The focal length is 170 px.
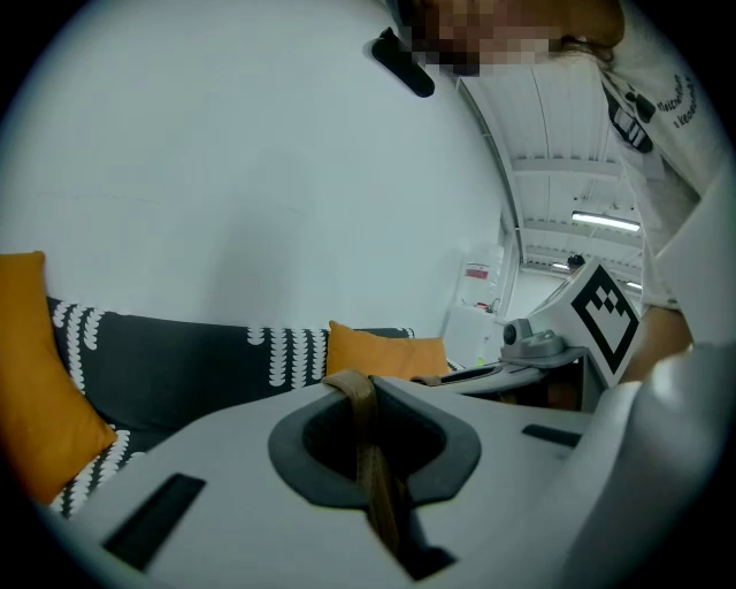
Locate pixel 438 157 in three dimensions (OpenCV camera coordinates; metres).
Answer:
(0.422, -0.833, 0.859)

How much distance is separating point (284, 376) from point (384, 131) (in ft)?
3.374

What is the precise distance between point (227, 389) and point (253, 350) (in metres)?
0.134

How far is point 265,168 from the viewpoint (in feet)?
1.294

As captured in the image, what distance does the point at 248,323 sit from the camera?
1.487 ft

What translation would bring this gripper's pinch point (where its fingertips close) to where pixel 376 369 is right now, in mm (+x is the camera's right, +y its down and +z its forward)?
(15, 189, 420)

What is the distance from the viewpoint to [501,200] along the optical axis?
1.759 m

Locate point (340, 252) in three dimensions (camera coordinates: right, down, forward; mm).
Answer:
(-100, -147, 606)

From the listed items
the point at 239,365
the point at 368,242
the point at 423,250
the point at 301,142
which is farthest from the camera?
the point at 423,250

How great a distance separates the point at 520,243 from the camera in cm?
305.0

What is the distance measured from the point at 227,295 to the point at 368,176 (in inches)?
25.20

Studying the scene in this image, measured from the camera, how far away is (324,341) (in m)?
0.580

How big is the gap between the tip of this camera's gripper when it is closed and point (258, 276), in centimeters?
48.4

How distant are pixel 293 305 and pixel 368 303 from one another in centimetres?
30.9

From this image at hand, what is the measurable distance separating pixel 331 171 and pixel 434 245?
0.678 meters

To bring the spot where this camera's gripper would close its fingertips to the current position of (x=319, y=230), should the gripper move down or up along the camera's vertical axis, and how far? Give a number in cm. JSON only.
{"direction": "up", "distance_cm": 26.0}

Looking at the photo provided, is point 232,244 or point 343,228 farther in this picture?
point 343,228

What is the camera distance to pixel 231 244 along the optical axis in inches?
15.36

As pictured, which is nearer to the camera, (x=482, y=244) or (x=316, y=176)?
(x=316, y=176)

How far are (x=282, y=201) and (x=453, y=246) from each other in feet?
3.471

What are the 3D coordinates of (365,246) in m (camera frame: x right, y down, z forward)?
(-0.016, -0.184, 0.665)

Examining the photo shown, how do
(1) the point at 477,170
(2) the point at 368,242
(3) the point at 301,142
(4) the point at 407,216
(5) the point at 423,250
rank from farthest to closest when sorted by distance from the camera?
(1) the point at 477,170 > (5) the point at 423,250 > (4) the point at 407,216 > (2) the point at 368,242 > (3) the point at 301,142

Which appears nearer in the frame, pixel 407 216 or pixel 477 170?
pixel 407 216

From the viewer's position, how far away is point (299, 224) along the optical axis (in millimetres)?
498

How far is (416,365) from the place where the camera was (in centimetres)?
61.1

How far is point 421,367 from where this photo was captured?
2.017 feet

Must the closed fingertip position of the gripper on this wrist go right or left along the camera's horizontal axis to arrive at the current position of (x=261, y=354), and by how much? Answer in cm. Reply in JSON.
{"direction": "left", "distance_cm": 31.0}
